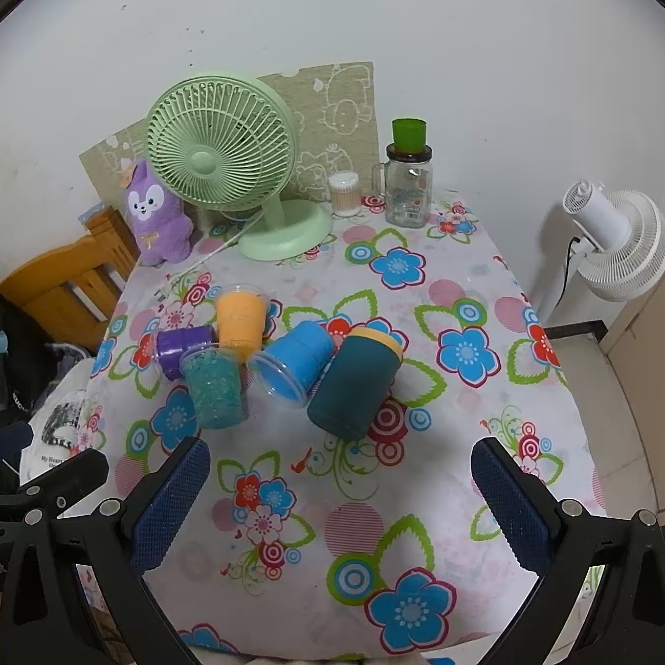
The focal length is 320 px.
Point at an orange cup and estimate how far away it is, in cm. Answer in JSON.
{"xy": [239, 325], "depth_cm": 36.4}
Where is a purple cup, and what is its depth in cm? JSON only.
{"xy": [181, 348], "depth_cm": 34.8}
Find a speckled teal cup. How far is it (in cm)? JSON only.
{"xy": [214, 385], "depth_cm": 31.3}
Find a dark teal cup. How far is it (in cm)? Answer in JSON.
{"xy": [354, 384], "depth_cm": 30.1}
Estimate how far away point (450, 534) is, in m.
0.254
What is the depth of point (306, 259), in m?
0.494
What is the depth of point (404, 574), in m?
0.238
